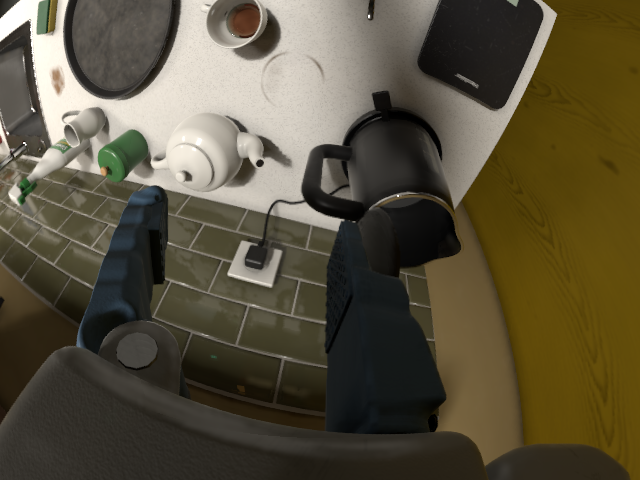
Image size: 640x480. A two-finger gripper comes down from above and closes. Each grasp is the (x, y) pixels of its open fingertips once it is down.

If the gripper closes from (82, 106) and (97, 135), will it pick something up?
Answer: No

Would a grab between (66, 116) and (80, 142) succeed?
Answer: No

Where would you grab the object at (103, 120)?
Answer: [[76, 112], [90, 140]]

